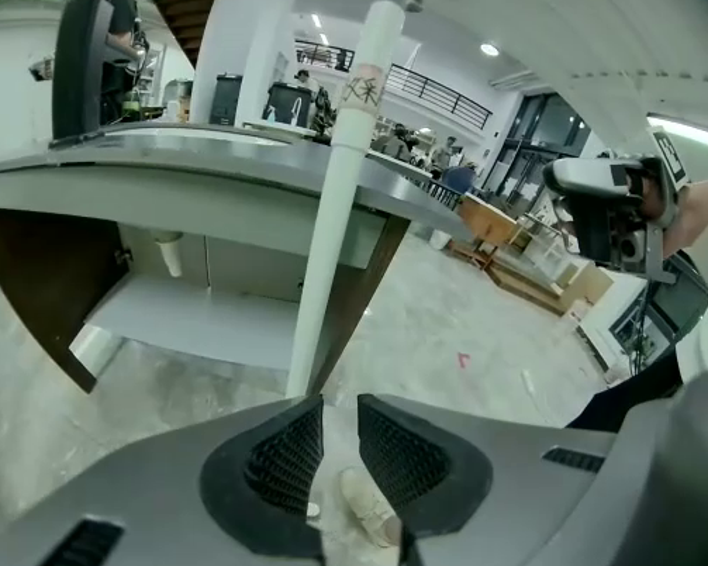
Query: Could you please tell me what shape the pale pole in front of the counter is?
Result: It is a long, straight, narrow cylinder.
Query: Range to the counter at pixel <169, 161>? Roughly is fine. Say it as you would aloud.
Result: Eleven centimetres
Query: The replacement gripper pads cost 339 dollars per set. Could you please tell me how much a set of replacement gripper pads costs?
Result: 339 dollars
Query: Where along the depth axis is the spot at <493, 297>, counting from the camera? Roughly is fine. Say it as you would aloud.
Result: Two hundred nine centimetres
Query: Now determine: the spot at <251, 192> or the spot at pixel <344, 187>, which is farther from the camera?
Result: The spot at <251, 192>
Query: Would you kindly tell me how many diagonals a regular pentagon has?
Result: Five diagonals
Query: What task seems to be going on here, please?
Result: Possibly handling a pale pole with grippers
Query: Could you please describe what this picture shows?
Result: A wide-angle view from a gripper shows its two dark-padded jaws, a pale pole in front of a grey-topped counter with an open cabinet below, and a large indoor room with people and a railed upper level in the background.
